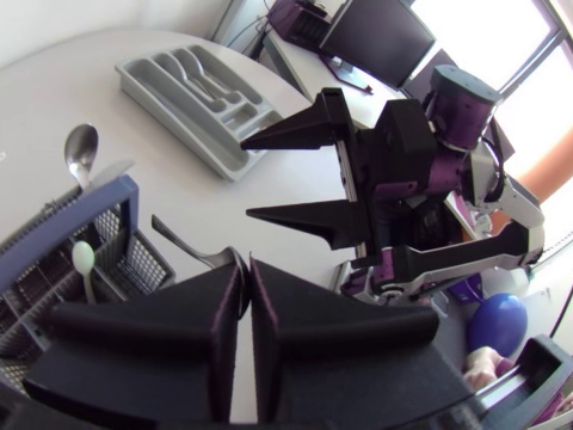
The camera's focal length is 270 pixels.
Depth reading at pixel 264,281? 78 mm
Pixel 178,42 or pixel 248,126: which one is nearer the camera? pixel 248,126
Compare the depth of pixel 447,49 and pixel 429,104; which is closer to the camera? pixel 429,104
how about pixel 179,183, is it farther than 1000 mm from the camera no
